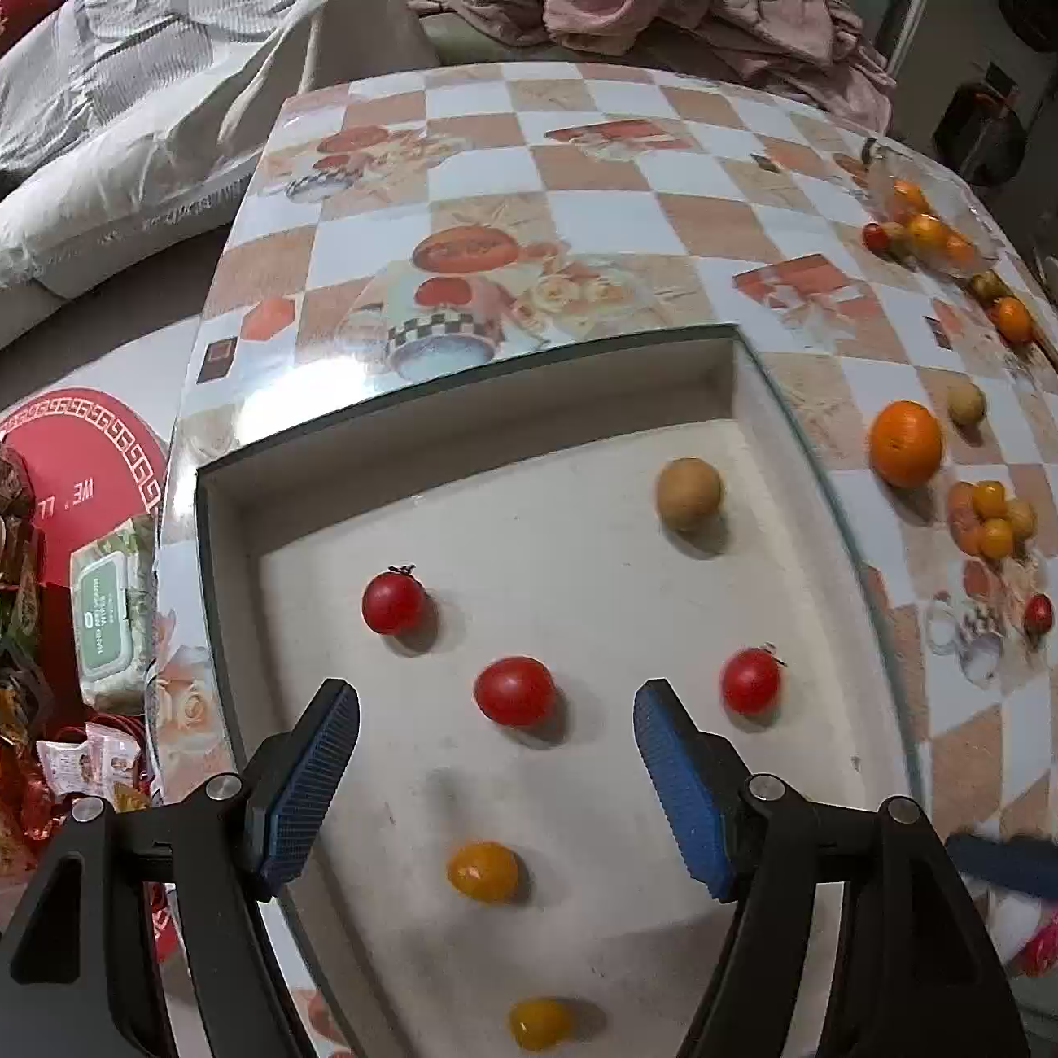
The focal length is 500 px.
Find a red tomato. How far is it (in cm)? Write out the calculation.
Pixel: (515, 688)
Edges: (474, 691), (554, 691)
Size in pixels = 554 - 474 = 80 px
True size ≈ 2.4 cm
Depth = focal length × true size / size in pixels = 500 × 2.4 / 80 = 15.0 cm
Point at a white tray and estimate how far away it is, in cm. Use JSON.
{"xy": [506, 479], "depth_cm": 18.3}
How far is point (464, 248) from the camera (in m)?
0.220
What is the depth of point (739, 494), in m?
0.179
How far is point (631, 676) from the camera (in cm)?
16.2
